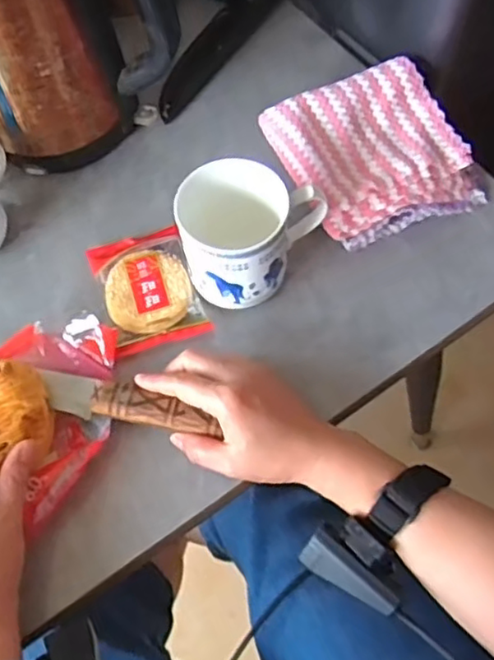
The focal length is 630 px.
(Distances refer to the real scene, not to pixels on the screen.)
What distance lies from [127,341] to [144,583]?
1.059 ft

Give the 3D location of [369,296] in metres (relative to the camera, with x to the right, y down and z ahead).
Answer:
(0.106, -0.029, 0.549)

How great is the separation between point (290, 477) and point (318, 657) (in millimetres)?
191

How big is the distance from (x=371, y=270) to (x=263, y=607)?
1.050 feet

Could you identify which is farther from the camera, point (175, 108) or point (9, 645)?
point (175, 108)

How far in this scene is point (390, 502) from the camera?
42.3 centimetres

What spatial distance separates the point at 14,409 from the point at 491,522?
1.085 ft

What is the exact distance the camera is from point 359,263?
0.560 metres

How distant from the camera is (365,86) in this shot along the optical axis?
0.582m

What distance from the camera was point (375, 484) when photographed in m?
0.427

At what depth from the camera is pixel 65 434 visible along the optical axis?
497 mm

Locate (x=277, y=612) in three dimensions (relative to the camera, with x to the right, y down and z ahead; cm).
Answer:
(2.7, 25.3, 57.4)

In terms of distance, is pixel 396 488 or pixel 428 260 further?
pixel 428 260

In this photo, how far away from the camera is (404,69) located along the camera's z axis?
0.583 metres

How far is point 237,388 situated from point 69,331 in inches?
6.45

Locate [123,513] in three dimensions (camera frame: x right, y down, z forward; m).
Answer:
(-0.093, 0.137, 0.476)

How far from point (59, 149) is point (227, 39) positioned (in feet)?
0.733

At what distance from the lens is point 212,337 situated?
0.539 meters

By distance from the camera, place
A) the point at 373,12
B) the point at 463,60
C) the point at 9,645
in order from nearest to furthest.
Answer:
1. the point at 9,645
2. the point at 373,12
3. the point at 463,60

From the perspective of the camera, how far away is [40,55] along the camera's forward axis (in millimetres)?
494

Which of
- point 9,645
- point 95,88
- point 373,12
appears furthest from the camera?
point 373,12

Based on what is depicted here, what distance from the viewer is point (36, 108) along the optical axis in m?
0.531

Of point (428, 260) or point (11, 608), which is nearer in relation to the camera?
point (11, 608)
